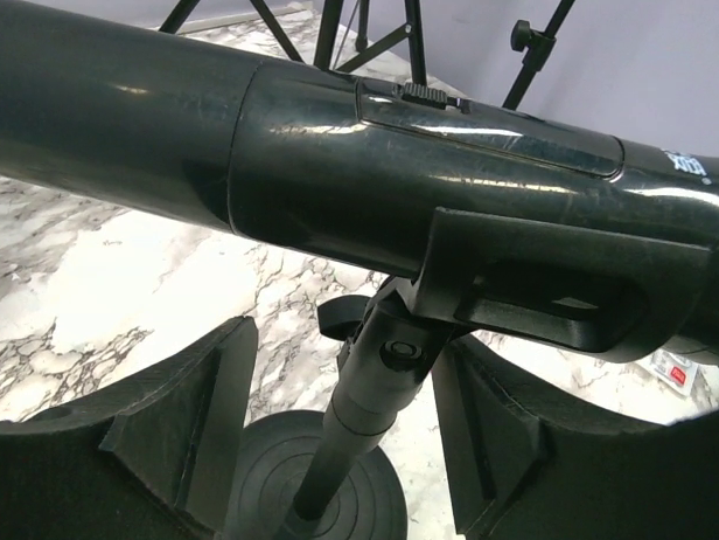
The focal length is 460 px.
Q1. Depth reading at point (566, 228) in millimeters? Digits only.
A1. 76

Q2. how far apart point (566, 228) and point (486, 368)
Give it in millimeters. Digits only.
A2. 36

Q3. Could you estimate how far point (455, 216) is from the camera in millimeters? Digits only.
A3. 76

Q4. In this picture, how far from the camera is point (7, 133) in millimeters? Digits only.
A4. 85

